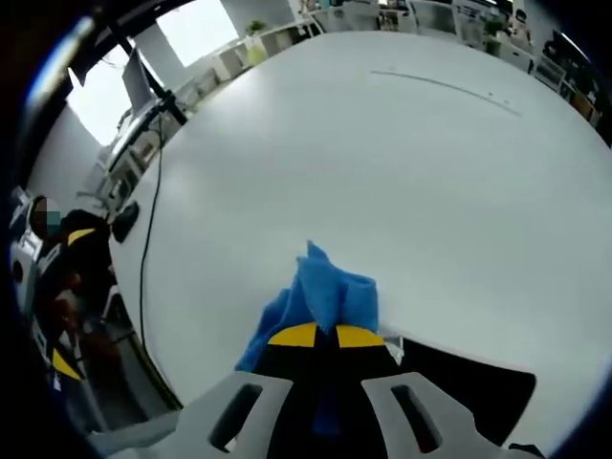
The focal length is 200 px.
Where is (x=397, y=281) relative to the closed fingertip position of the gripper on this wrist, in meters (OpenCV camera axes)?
(0.048, -0.021, 0.007)

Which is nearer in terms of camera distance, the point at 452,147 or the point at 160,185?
the point at 452,147

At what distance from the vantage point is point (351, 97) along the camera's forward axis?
0.248 meters

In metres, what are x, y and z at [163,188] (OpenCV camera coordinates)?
(-0.280, -0.084, 0.288)

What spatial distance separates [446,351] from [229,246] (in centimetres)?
20.9

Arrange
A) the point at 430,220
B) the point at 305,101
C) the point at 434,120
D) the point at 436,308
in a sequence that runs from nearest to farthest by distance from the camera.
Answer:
the point at 436,308
the point at 430,220
the point at 434,120
the point at 305,101

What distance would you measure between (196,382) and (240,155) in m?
0.281

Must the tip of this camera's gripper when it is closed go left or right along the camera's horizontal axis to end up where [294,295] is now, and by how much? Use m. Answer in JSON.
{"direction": "left", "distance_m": 0.024}

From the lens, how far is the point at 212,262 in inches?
7.25

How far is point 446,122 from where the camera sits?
18.7cm

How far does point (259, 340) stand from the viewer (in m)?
0.122

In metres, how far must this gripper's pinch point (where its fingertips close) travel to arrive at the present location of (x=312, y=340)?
0.045

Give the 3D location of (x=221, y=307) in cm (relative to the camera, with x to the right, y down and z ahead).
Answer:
(-8.6, 6.7, 16.1)

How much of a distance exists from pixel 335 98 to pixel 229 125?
7.59 inches

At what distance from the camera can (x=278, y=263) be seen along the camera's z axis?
165 millimetres

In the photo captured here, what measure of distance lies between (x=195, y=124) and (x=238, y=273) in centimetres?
43.8

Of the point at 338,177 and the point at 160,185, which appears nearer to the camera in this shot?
the point at 338,177

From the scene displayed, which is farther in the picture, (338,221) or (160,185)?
(160,185)

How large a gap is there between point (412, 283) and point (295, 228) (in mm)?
107

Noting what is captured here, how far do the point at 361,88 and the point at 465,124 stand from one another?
6.68 inches

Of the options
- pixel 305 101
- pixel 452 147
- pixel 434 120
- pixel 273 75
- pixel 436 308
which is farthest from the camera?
pixel 273 75

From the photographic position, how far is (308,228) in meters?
0.172

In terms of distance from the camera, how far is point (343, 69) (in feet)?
1.015

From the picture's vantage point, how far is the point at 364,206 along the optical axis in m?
0.167

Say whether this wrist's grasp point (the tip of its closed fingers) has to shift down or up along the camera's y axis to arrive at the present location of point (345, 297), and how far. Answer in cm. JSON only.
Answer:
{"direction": "up", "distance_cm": 1.9}

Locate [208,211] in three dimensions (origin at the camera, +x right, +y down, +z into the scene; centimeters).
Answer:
(-12.8, -2.7, 21.7)

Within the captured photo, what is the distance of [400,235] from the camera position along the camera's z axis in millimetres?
148
